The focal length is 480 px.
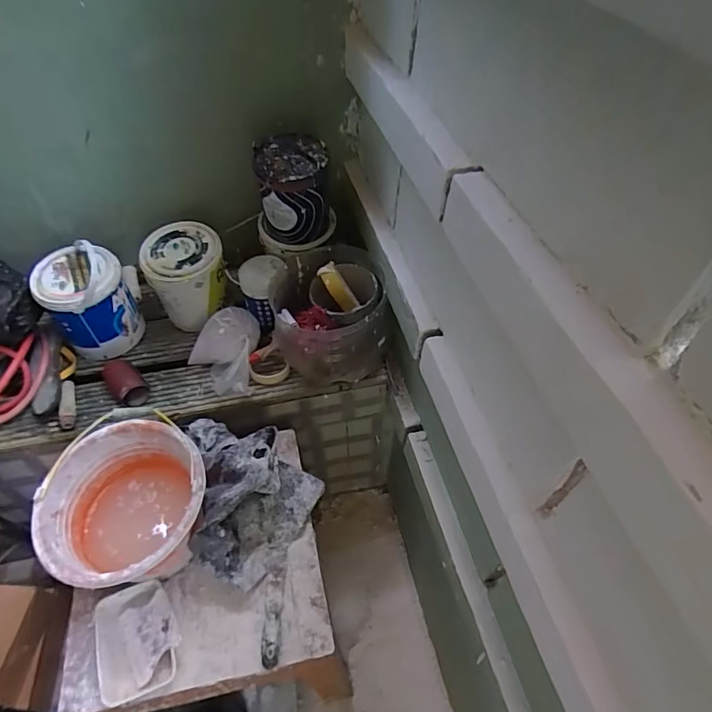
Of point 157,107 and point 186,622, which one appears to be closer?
point 186,622

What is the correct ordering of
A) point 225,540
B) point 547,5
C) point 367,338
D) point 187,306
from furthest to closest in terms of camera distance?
point 187,306 → point 367,338 → point 225,540 → point 547,5

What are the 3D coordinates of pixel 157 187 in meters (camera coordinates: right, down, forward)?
(-0.485, -0.409, 1.142)

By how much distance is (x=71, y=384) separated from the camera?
0.995 meters

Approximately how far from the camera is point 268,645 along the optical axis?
0.766 meters

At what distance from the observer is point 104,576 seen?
0.688 meters

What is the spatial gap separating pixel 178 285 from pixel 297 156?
361 mm

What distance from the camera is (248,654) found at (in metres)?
0.781

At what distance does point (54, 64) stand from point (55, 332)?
52.2 centimetres

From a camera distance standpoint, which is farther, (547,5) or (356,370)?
(356,370)

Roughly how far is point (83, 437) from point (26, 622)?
52.9 centimetres

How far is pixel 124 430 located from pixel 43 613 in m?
0.633

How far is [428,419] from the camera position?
963 millimetres

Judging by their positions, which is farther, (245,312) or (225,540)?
(245,312)

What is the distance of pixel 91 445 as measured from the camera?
83.0 cm

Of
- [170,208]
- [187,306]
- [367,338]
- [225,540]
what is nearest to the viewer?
[225,540]

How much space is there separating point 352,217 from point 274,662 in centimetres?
94.5

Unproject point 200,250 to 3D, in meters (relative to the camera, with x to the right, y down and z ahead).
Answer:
(-0.338, -0.227, 1.015)

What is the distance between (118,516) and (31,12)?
0.892m

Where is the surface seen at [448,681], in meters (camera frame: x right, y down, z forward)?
(0.200, 0.716, 1.064)

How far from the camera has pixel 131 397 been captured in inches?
38.62

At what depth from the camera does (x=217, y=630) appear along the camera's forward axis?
2.626 feet

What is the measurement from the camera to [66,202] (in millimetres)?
1136
